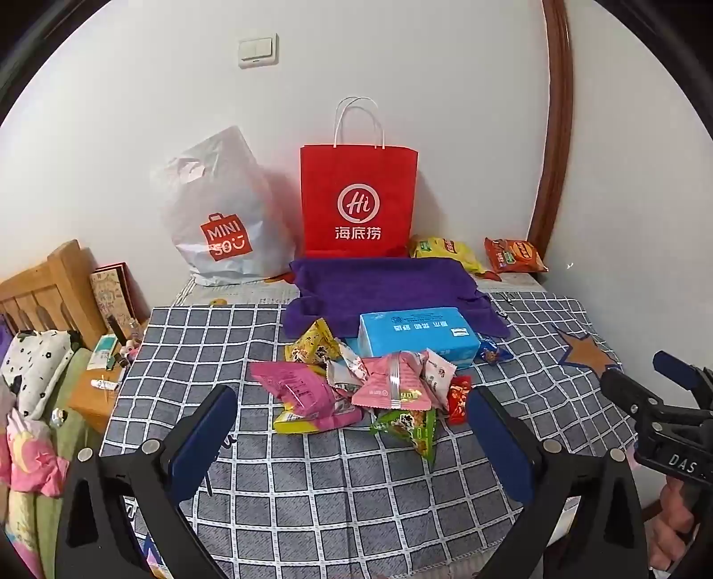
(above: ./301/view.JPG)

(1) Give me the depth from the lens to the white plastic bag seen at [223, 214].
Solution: Approx. 44.9 centimeters
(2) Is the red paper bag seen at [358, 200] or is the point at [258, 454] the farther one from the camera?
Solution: The red paper bag seen at [358, 200]
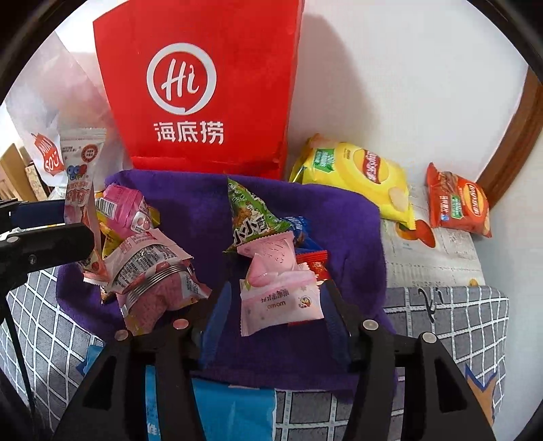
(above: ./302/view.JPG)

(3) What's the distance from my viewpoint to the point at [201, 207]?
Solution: Approx. 24.6 centimeters
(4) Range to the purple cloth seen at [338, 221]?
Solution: Approx. 23.0 centimeters
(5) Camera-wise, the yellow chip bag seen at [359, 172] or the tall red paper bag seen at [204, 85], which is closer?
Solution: The tall red paper bag
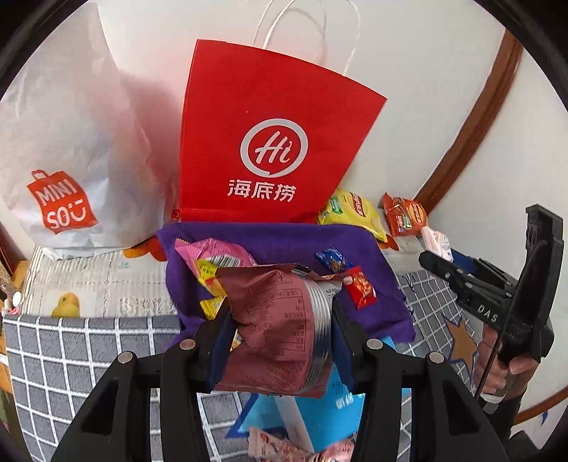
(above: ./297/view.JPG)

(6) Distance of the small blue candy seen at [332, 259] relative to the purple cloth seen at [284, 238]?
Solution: Approx. 8.5 centimeters
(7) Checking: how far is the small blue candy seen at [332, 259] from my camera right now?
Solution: Approx. 34.8 centimeters
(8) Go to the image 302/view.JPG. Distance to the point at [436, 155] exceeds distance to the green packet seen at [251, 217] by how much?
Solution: Approx. 10.3 centimeters
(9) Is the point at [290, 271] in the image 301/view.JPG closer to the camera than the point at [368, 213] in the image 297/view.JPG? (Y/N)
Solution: N
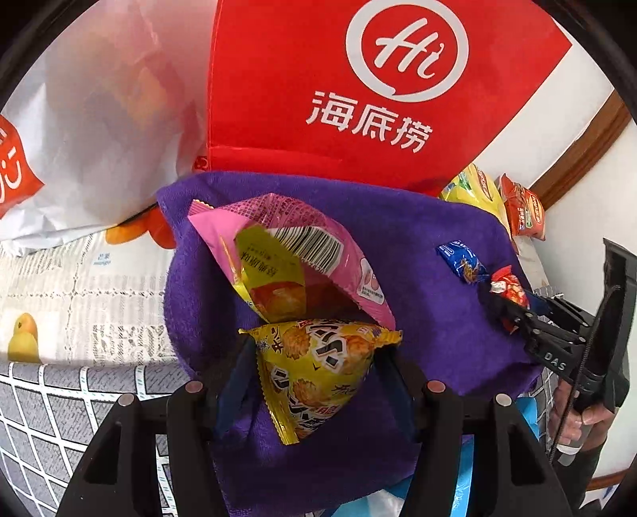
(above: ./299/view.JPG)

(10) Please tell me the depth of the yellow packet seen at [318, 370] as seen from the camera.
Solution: Approx. 9.3 centimeters
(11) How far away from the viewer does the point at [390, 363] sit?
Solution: Approx. 8.7 centimeters
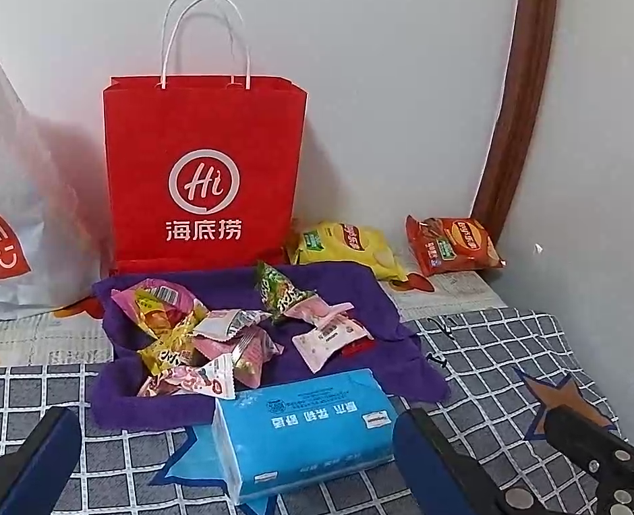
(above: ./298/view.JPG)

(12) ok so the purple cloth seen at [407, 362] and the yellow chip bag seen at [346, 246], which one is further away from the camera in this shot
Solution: The yellow chip bag
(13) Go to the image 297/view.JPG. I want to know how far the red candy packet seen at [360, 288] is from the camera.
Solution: Approx. 31.9 centimeters
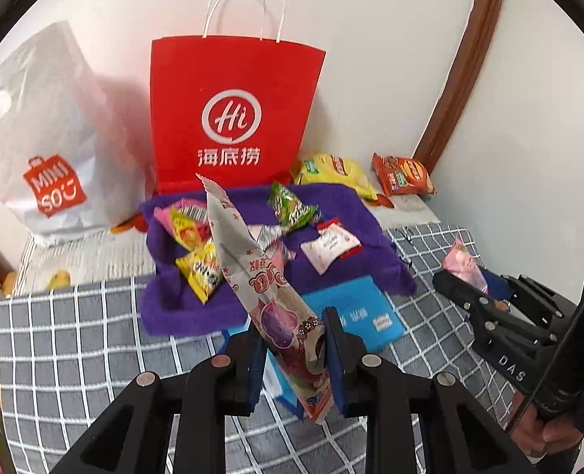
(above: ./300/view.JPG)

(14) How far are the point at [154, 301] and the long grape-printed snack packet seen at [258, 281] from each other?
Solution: Approx. 18.5 centimeters
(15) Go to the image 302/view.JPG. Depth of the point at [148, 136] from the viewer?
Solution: Approx. 21.0 centimeters
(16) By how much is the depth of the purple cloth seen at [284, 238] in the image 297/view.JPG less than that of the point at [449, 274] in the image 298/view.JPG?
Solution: 36.7 centimeters
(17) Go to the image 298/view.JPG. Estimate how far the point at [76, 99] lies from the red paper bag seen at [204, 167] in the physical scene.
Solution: Approx. 20.3 centimeters
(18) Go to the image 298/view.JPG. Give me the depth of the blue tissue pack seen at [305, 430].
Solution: Approx. 31.7 centimeters
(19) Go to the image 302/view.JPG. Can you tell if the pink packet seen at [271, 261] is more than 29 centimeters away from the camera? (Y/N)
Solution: N
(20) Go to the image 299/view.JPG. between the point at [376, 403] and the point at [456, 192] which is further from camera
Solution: The point at [456, 192]
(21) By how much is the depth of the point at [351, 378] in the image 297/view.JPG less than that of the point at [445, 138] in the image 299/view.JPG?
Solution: 9.0 centimeters
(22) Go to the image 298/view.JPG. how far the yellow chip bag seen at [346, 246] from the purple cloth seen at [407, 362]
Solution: Approx. 24.0 centimeters
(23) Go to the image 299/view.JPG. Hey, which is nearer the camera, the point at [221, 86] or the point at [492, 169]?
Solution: The point at [221, 86]
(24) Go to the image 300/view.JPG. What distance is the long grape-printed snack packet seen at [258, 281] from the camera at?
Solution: Approx. 10.0 centimeters
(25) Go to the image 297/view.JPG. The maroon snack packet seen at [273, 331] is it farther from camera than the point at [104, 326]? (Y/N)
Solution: N
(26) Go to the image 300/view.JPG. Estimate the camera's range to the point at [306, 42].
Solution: Approx. 34.9 centimeters
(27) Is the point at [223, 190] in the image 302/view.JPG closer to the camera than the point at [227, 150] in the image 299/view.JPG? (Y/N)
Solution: N
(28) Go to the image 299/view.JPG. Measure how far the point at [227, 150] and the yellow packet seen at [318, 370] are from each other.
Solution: Approx. 15.2 centimeters
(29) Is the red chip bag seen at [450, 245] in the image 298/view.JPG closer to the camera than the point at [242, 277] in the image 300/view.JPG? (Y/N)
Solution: N
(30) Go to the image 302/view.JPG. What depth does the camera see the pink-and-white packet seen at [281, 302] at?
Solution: Approx. 16.2 centimeters
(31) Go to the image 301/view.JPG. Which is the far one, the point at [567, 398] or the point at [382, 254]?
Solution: The point at [382, 254]
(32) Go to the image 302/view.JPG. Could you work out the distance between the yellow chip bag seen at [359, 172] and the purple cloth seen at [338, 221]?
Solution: Approx. 8.3 centimeters
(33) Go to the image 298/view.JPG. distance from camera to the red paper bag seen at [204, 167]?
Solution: Approx. 46.3 centimeters
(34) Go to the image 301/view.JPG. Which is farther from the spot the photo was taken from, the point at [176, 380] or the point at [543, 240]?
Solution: The point at [543, 240]
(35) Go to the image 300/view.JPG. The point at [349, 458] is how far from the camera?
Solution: Approx. 17.5 centimeters
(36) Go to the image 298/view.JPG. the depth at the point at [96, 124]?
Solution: Approx. 47.3 centimeters
